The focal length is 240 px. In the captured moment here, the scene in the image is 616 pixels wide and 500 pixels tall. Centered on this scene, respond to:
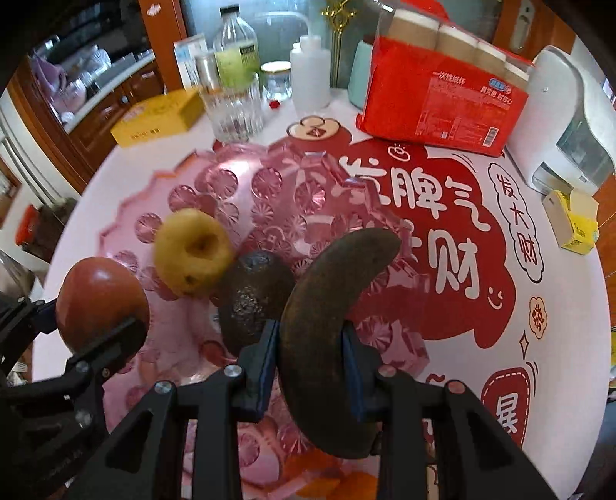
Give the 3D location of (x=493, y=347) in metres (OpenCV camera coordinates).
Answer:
(0.194, 0.086, 0.180)

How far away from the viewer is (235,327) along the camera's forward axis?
0.490ft

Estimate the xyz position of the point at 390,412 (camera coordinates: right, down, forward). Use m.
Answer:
(0.025, 0.046, 0.059)

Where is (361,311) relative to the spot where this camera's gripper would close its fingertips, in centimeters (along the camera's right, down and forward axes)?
(3.4, -0.5, 2.4)

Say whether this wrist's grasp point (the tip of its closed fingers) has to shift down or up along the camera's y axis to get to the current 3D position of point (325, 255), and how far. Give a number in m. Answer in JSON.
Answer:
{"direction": "up", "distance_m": 0.041}

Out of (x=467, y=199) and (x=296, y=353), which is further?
(x=467, y=199)

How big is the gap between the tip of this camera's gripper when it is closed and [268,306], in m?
0.035

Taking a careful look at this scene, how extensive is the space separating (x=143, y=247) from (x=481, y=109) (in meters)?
0.455

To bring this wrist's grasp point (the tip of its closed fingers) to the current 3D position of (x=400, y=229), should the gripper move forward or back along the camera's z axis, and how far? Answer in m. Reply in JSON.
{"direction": "forward", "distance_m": 0.021}

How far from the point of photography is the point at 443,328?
0.627 ft

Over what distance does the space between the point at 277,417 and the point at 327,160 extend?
214mm

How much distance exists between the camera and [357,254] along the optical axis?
0.401 ft

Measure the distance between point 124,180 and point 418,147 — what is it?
0.460 metres

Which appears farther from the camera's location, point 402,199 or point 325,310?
point 402,199

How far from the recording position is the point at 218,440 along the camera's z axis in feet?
0.151

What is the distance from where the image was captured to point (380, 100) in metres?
0.237

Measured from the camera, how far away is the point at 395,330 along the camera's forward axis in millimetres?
135

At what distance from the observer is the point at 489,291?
0.670 ft

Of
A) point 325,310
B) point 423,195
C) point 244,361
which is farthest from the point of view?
point 423,195

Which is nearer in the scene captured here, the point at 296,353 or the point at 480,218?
the point at 296,353

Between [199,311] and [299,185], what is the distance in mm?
144

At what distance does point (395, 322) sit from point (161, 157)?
38.3 cm

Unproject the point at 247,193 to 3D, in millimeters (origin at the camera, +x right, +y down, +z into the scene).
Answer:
(-57, -66, 206)

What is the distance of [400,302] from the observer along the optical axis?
14.3 centimetres

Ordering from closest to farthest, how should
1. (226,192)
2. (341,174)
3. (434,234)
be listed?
1. (341,174)
2. (226,192)
3. (434,234)

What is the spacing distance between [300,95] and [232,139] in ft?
0.435

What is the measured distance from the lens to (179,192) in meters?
0.192
